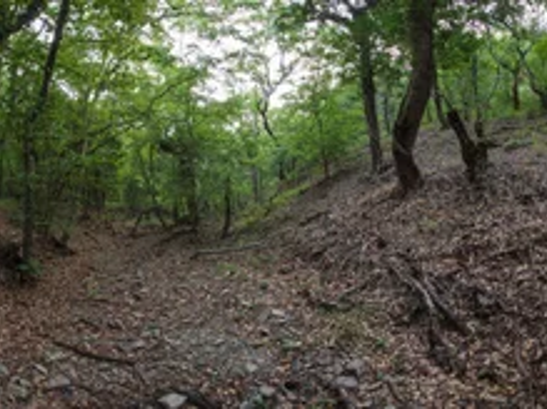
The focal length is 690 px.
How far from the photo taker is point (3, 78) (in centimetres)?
1288

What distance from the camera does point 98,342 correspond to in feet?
26.8

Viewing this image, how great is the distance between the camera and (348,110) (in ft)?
80.8

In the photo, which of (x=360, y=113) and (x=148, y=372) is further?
(x=360, y=113)

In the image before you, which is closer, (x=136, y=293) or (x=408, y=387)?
(x=408, y=387)

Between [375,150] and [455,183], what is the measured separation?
19.1 ft

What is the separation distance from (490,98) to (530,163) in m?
15.9

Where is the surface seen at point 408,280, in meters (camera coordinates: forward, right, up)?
(9.07, 1.83, -1.03)

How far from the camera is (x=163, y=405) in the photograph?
6821mm

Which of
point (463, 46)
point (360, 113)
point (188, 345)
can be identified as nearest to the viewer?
point (188, 345)

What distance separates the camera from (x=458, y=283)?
28.6 ft

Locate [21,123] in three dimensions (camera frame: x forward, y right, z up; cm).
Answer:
(999, -326, 108)

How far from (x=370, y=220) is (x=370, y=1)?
5.65 meters

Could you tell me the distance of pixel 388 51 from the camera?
16777mm

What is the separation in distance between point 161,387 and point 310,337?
186 cm

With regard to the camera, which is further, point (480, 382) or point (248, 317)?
point (248, 317)

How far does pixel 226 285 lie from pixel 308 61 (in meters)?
13.7

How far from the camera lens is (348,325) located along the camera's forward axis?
27.5ft

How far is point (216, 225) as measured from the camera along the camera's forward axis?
18.6m

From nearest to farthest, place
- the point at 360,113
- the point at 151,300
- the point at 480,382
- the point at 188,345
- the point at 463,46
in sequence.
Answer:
the point at 480,382 → the point at 188,345 → the point at 151,300 → the point at 463,46 → the point at 360,113

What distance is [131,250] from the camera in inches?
651

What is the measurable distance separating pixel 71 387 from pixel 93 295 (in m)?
3.23

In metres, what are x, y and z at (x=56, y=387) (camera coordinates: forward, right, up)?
(7.08, -2.00, -1.75)
